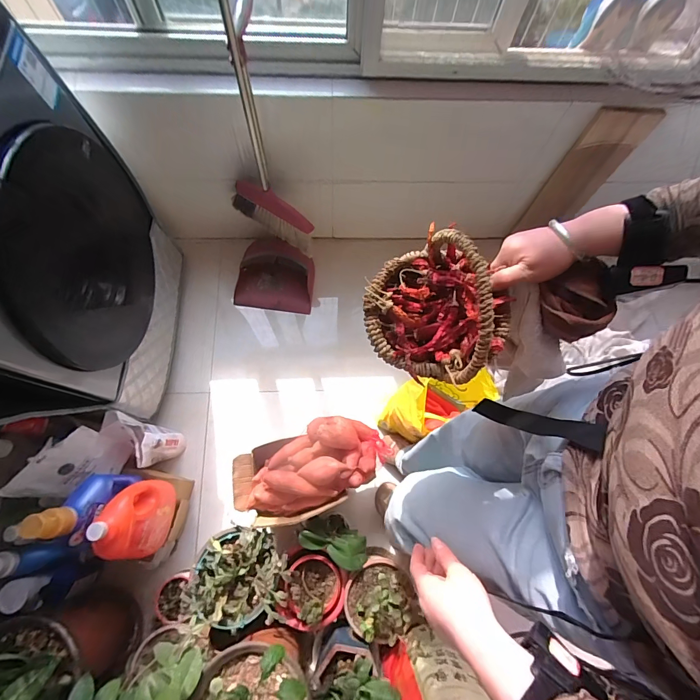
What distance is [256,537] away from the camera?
2.986ft

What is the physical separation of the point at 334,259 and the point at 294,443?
0.776 m

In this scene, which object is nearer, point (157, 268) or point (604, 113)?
point (604, 113)

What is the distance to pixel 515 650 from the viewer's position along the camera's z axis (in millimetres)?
330

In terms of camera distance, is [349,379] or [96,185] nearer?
[96,185]

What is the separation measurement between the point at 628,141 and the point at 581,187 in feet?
0.569

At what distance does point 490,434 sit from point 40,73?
3.507 feet

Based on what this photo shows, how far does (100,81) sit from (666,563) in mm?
1278

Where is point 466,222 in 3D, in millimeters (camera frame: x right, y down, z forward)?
(418, -459, 1339)

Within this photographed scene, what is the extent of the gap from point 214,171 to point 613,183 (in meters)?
1.439

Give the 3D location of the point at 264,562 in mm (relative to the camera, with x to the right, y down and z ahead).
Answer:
(-205, 509, 894)

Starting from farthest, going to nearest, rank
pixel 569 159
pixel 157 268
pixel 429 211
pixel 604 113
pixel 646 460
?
pixel 429 211 > pixel 157 268 > pixel 569 159 > pixel 604 113 > pixel 646 460

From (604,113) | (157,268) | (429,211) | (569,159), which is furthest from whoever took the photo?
(429,211)

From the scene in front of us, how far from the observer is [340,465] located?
904mm

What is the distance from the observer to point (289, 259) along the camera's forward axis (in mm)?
1256

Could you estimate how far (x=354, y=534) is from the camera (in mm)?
958

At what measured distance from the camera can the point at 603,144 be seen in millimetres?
1001

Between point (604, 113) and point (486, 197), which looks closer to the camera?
point (604, 113)

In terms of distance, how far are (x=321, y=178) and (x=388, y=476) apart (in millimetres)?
935

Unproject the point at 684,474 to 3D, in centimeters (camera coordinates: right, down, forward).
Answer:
(18.3, 6.8, 20.4)

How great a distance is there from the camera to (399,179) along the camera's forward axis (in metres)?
1.140

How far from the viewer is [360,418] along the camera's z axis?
1.249 m

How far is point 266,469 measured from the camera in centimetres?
93.2
